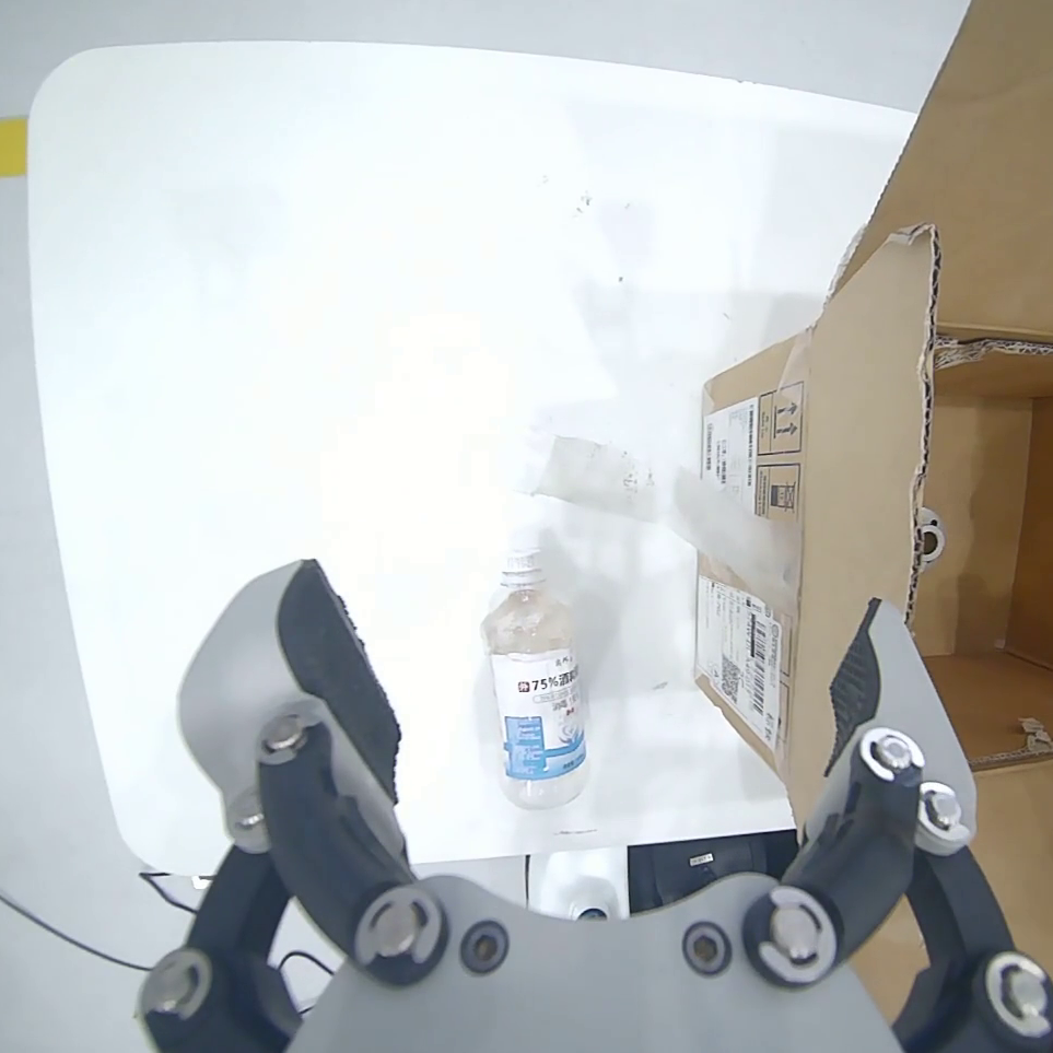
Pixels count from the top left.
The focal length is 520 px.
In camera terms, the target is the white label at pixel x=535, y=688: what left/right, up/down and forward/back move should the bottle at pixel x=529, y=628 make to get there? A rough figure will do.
right: 0.00 m; down: 0.04 m; back: 0.00 m

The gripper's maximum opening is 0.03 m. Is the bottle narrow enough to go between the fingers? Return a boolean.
false

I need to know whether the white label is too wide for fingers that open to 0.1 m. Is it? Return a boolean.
false

